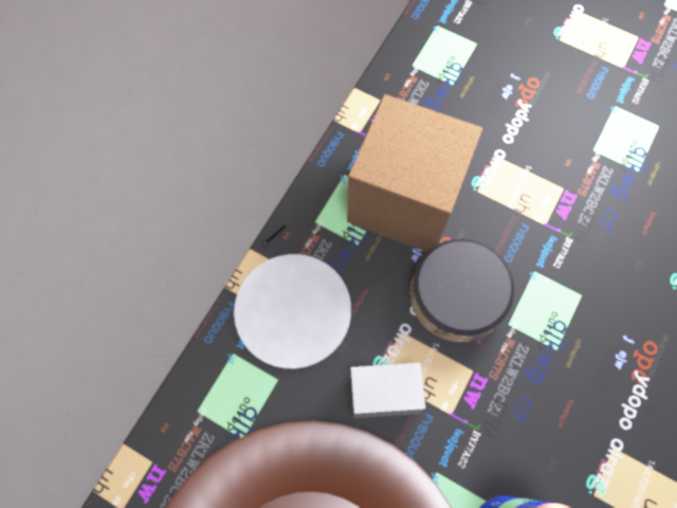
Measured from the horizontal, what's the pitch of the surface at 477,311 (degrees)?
0
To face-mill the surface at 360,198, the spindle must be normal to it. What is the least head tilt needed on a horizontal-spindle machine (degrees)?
0
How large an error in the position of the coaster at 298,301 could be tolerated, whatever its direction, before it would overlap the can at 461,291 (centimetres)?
5.3
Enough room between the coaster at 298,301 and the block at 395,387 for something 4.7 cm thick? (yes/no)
no
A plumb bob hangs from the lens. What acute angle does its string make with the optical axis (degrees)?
19
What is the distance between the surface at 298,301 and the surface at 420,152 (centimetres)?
16.7
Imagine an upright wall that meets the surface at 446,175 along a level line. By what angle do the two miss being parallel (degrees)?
90
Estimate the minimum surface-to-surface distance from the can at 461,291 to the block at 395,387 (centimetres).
3.6
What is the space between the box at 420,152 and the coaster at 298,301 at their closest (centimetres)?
4.5
